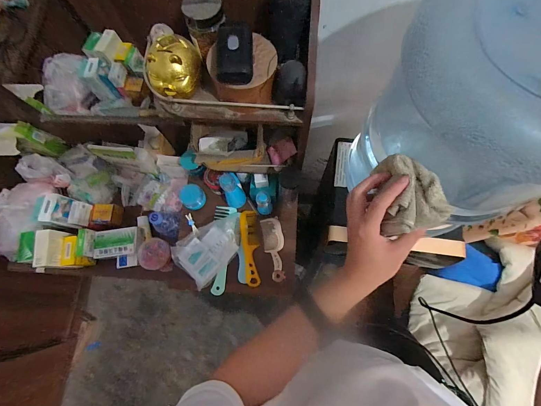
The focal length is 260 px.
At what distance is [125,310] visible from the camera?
4.747 feet

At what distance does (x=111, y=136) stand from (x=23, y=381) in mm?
1294

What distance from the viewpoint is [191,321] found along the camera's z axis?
1.44 metres

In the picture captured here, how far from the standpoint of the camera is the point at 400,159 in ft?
1.04

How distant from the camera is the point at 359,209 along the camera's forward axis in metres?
0.35

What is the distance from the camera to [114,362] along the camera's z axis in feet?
4.61

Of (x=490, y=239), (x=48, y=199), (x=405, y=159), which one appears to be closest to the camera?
(x=405, y=159)

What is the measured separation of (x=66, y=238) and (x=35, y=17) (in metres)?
1.08

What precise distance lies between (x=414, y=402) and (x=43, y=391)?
1.75 meters

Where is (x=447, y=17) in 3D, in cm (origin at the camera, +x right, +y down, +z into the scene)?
(16.8, -17.6, 24.4)

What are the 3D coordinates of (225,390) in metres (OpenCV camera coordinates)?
(-0.057, 0.239, 0.340)

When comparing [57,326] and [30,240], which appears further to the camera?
[57,326]

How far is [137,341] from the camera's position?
56.45 inches

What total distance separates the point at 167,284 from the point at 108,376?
1.754 feet

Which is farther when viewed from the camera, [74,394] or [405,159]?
[74,394]

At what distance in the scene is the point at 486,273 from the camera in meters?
0.91

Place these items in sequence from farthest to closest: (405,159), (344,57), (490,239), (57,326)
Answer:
(57,326), (490,239), (344,57), (405,159)

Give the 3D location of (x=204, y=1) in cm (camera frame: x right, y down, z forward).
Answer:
(-9.6, -29.0, 37.6)

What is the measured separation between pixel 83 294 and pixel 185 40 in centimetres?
152.0

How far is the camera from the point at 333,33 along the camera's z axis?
1.523 feet

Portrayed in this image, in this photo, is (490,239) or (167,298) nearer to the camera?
(490,239)

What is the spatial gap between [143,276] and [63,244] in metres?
0.72

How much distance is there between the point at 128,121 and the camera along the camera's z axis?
0.76 meters
